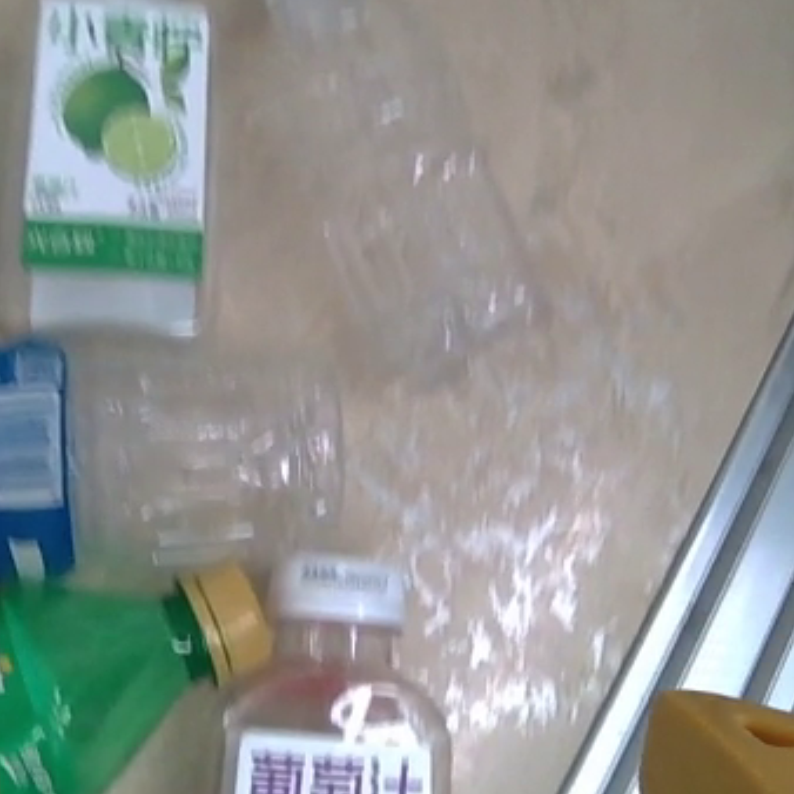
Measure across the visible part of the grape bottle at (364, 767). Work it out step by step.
Actual size ≈ 6.2 cm
Opposite edges: (223, 760), (448, 772)
Size in pixels = √((448 - 223)² + (772 - 760)²) = 225 px
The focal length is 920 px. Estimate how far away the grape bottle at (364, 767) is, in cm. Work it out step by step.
Distance from the camera = focal length · actual size / size in pixels = 920 · 6.2 / 225 = 25.4 cm
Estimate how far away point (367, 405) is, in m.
0.314
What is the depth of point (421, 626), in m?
0.298
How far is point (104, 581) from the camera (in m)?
0.252
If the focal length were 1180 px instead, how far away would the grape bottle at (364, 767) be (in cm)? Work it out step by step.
Distance from the camera = focal length · actual size / size in pixels = 1180 · 6.2 / 225 = 32.5 cm
